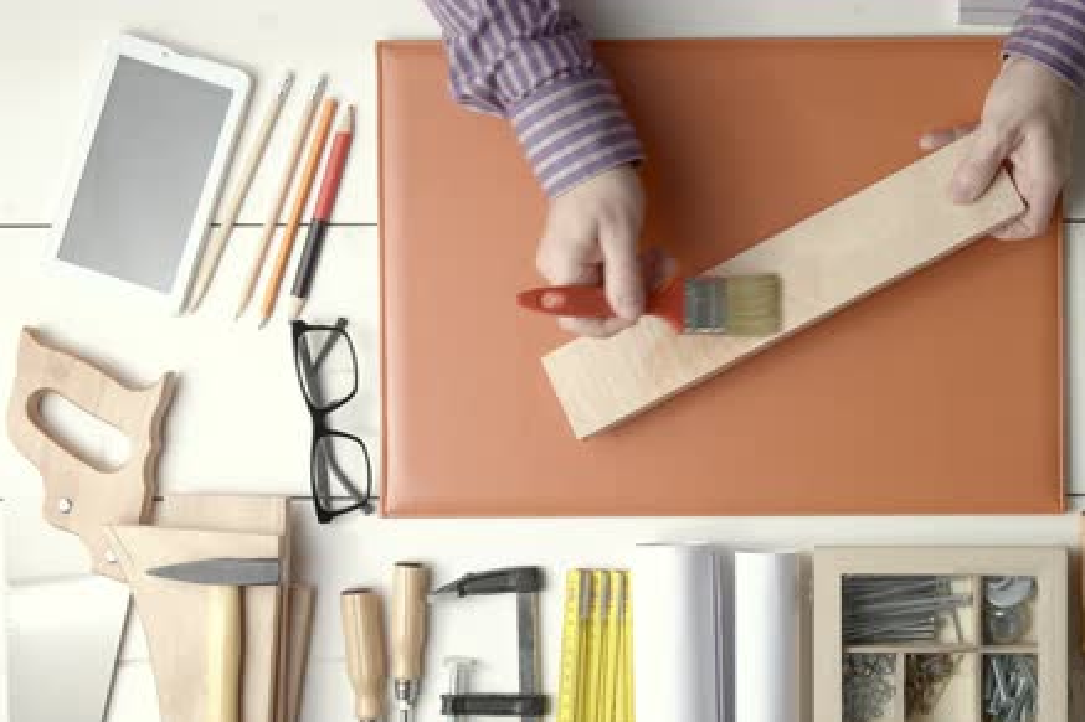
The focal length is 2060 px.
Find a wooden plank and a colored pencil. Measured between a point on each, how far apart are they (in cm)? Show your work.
Wooden plank: at (808, 289), depth ≈ 142.6 cm
Colored pencil: at (279, 197), depth ≈ 147.2 cm
Difference in the image plane ≈ 38.3 cm
Depth difference = 147.2 - 142.6 = 4.6 cm
Distance = √(difference in the image plane² + depth difference²) = √(38.3² + 4.6²) = 38.6 cm
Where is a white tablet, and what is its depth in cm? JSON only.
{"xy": [150, 169], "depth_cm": 146.4}
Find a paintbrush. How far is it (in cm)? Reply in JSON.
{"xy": [681, 303], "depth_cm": 140.8}
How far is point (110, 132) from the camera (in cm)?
146.7
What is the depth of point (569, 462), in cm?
146.6
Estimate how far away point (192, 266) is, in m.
1.467
